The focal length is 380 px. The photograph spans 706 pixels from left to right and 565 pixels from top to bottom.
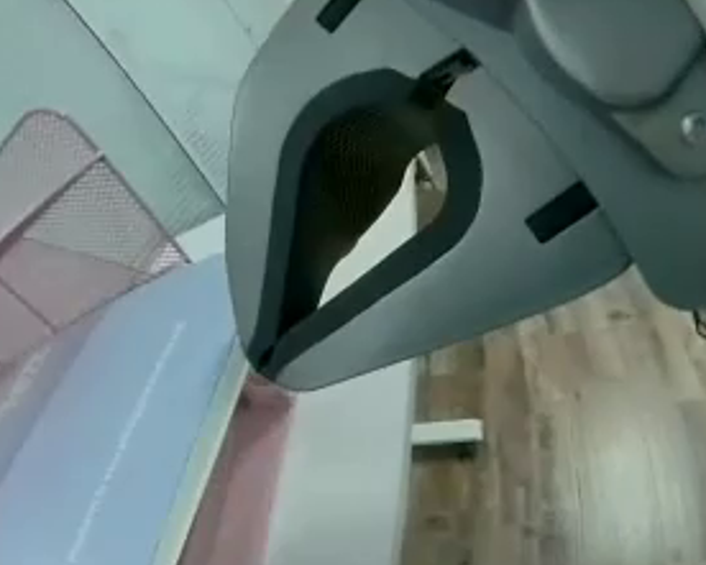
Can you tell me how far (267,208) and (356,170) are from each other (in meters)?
0.034

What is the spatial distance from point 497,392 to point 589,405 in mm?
259

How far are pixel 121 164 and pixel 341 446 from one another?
2.932 feet

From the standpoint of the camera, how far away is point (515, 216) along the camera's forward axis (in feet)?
0.350

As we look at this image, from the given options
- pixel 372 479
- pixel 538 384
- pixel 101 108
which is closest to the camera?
pixel 372 479

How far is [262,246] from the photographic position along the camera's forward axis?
0.127m

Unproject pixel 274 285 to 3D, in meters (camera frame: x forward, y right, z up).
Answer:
(0.127, -0.025, 0.000)

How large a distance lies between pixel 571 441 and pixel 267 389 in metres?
0.964

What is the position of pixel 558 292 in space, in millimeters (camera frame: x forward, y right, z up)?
(104, 55, -1)

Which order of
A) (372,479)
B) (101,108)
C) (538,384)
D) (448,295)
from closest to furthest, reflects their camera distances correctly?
(448,295) < (372,479) < (101,108) < (538,384)

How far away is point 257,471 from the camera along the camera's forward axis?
0.282 m

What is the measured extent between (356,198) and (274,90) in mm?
45

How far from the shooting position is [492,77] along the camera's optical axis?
0.103 meters

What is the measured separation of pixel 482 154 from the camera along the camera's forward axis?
10.7 centimetres

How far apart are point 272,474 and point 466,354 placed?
1092mm

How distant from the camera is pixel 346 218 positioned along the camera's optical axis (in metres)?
0.142

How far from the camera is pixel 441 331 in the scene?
0.117 metres

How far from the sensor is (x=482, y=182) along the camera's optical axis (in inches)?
4.26

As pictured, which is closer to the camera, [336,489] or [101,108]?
[336,489]

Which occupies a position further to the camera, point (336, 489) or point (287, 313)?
point (336, 489)

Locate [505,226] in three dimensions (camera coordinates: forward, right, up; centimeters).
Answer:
(10.8, 4.1, 1.6)

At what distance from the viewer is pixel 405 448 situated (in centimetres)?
26.6

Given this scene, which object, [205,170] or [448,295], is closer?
[448,295]
